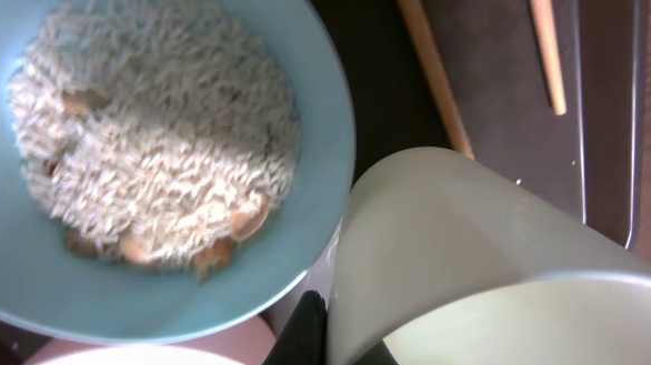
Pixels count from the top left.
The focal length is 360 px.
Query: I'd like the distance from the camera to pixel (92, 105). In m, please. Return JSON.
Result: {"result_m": 0.113}
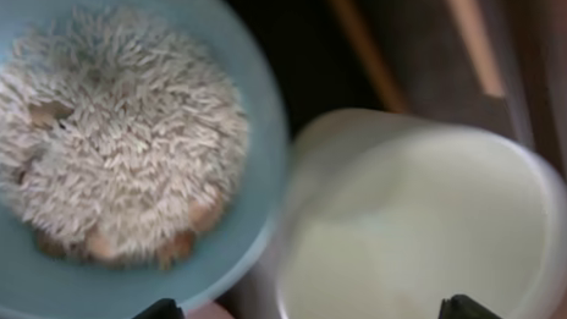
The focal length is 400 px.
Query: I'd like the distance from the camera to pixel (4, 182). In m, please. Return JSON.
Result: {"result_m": 0.145}
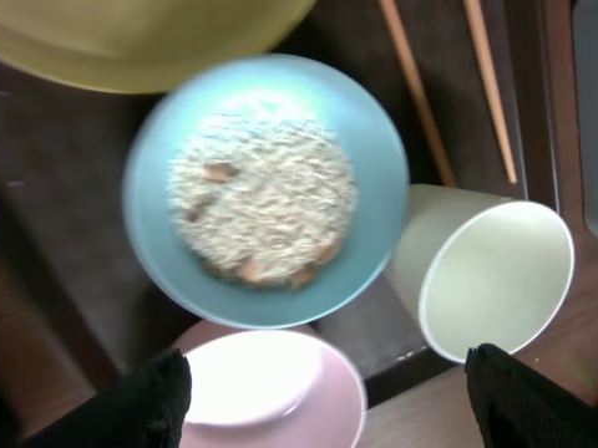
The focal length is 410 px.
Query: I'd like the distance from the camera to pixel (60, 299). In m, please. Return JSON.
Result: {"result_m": 0.211}
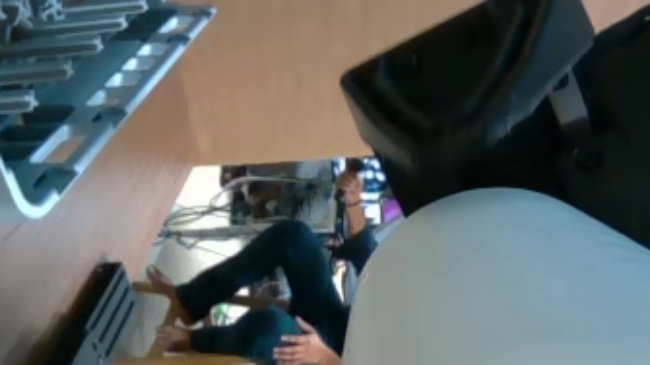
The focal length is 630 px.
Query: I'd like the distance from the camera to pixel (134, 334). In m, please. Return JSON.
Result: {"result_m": 0.665}
